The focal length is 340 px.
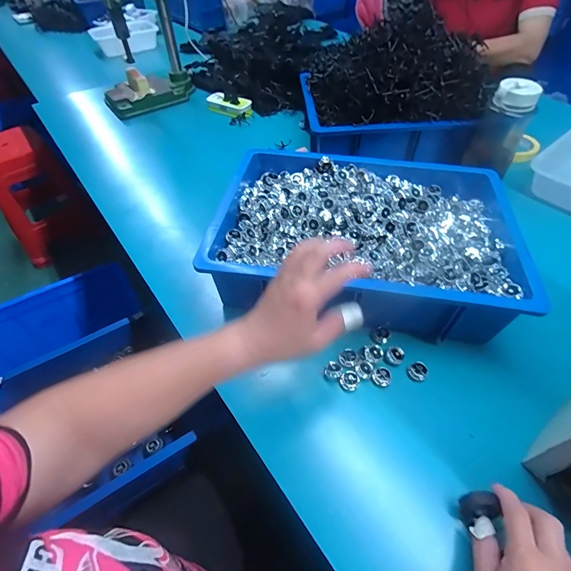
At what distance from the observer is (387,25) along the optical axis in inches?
28.34

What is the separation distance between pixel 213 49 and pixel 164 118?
0.73m

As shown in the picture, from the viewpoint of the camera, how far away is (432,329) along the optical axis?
0.48 m

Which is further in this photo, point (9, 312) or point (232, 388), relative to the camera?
point (9, 312)

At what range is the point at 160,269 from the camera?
0.59m

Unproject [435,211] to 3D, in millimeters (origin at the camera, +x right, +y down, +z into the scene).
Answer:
(252, -125, 565)

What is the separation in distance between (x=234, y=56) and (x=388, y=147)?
2.541ft

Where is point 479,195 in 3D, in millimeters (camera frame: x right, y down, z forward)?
(360, -167, 624)

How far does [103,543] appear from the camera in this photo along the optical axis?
0.816ft

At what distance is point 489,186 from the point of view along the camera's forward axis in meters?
0.61

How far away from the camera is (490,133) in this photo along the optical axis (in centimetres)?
71.2

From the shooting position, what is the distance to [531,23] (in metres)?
1.18

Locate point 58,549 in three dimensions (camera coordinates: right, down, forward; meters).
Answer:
(-0.153, 0.178, 0.227)

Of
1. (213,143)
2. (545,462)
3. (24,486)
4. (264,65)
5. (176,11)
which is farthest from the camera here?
(176,11)

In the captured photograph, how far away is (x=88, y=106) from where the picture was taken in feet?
3.71

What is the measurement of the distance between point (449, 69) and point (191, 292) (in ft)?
2.30

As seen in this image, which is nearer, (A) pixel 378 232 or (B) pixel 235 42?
(A) pixel 378 232

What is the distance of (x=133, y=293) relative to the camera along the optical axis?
51.50 inches

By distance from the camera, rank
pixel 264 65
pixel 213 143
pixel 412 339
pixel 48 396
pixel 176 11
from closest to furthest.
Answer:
pixel 48 396
pixel 412 339
pixel 213 143
pixel 264 65
pixel 176 11

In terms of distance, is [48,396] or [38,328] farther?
[38,328]

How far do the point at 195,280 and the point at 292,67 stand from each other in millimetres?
934

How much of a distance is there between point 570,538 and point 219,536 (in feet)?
1.41

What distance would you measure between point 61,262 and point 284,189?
5.829ft
